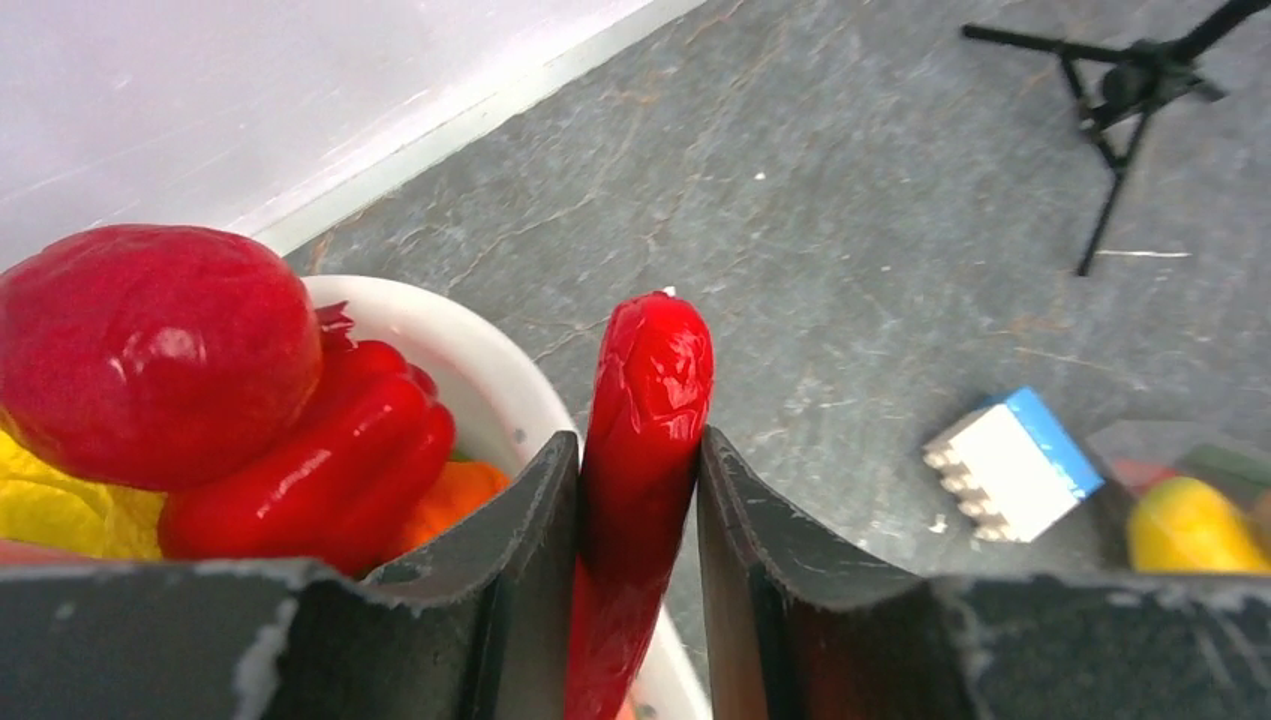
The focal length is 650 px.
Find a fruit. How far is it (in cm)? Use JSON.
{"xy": [161, 345], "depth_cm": 15.1}
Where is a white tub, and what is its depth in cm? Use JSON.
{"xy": [501, 398], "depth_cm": 21.3}
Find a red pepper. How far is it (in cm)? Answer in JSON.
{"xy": [655, 374], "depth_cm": 12.2}
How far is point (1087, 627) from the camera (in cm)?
3.2
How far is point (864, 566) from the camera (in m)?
0.07
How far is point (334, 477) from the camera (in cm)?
20.4
